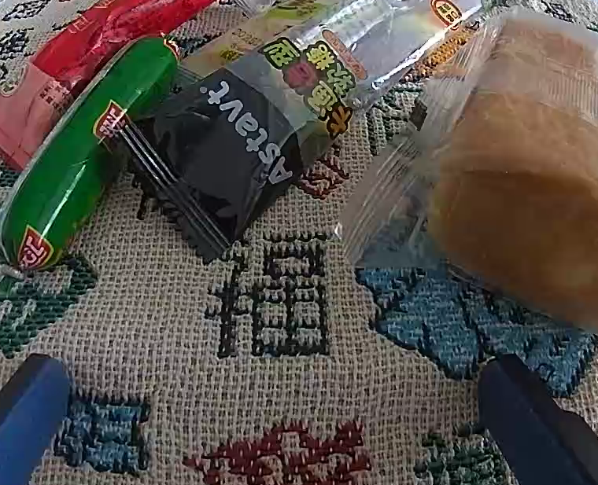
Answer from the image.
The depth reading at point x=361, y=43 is 15.8 cm.
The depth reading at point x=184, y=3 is 16.5 cm.
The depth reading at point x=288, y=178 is 14.1 cm.
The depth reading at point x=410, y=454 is 10.4 cm.
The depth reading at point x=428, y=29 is 17.6 cm.
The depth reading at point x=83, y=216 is 12.5 cm.
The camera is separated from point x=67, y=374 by 10.5 cm.
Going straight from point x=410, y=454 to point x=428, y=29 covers 15.4 cm.
